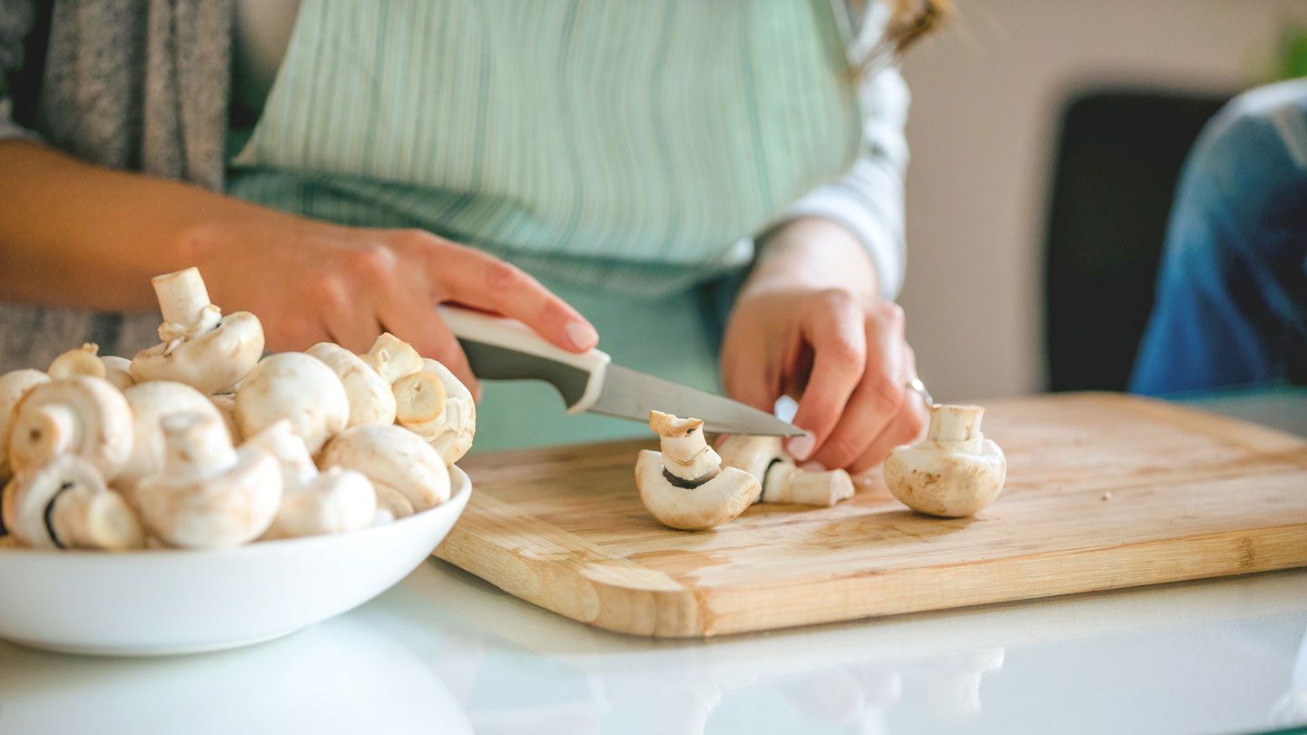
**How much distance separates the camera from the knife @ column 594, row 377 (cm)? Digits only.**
95.8

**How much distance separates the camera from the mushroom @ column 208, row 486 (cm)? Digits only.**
66.2

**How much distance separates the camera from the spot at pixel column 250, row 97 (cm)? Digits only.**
112.9

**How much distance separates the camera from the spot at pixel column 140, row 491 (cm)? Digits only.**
67.3

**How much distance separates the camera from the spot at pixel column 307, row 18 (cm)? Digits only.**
106.9

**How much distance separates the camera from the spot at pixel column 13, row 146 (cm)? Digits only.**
108.0

